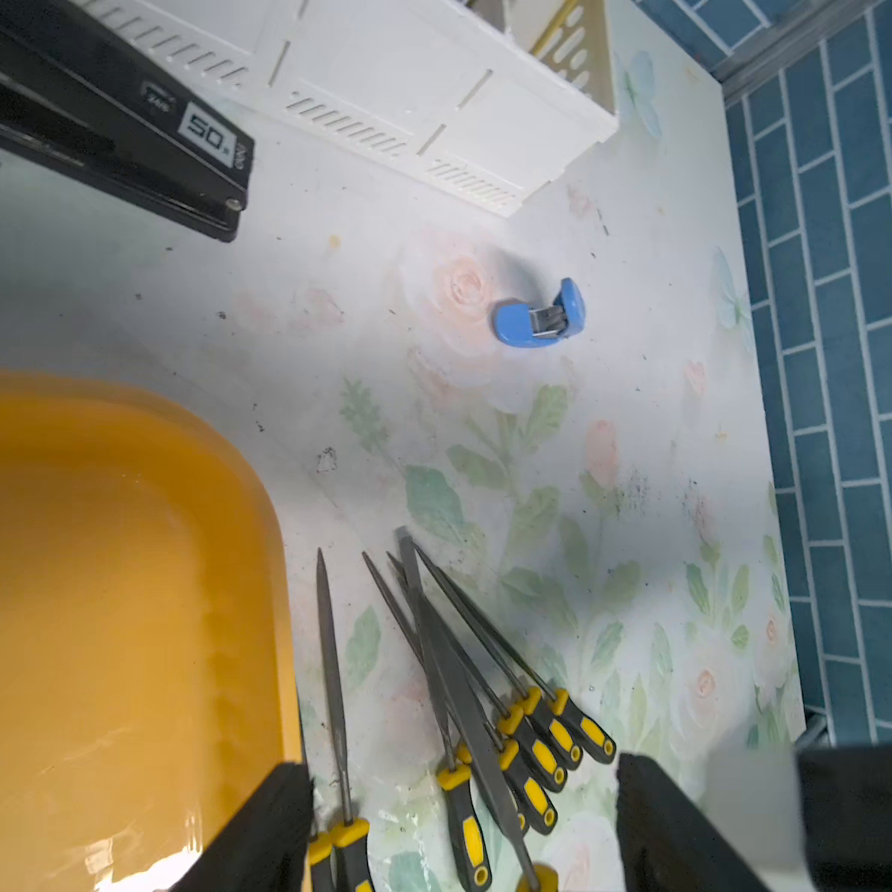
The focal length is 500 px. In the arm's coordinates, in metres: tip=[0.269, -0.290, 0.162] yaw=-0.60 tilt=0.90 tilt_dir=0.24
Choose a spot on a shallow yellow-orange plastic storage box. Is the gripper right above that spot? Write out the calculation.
Shallow yellow-orange plastic storage box: pixel (37, 528)
Where the gripper would land: (289, 683)
Offset right in the picture ≈ -0.067 m
Offset up in the picture ≈ 0.047 m
Picture right, in the arm's axes = (cos(yaw), sin(yaw)) = (cos(-0.60), sin(-0.60)) = (0.825, -0.565)
Picture up, in the arm's axes = (-sin(yaw), cos(yaw)) = (0.565, 0.825)
Move = offset right × picture right + offset up × picture up = -0.067 × (0.825, -0.565) + 0.047 × (0.565, 0.825) = (-0.029, 0.077) m
New position = tip + move = (0.269, -0.290) + (-0.029, 0.077) = (0.240, -0.213) m
Distance to move = √((-0.029)² + 0.077²) = 0.082 m
Lined up (within 0.02 m)? 0.082 ≥ 0.02, so no
